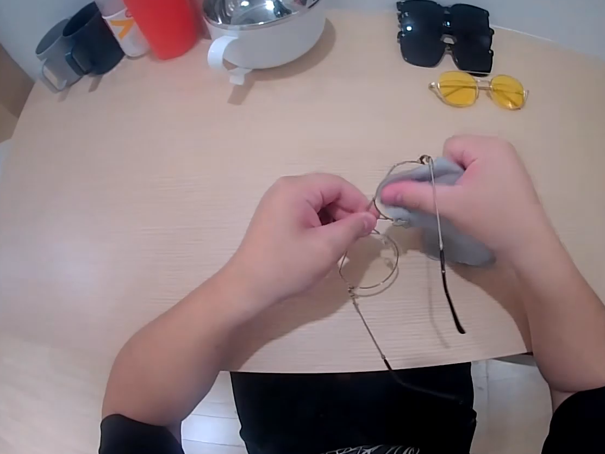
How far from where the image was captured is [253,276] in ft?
0.748

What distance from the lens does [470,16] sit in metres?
0.391

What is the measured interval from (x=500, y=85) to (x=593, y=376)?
0.375 metres

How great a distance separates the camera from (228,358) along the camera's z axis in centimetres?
28.5

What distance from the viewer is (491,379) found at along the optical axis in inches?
37.95

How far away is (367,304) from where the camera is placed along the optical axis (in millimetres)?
322

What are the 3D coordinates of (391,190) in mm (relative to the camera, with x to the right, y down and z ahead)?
(67, -28, 247)

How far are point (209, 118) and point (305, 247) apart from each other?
260 millimetres

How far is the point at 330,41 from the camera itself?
41.6 cm

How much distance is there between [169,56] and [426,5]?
1.267ft

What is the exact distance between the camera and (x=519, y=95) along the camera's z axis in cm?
36.4

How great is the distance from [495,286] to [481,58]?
0.326 metres

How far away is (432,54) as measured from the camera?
1.287 ft

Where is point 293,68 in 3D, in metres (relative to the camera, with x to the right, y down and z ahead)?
(-0.020, -0.209, 0.409)

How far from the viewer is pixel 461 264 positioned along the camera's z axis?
318 mm

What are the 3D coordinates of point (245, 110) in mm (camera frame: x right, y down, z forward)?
(-76, -144, 399)
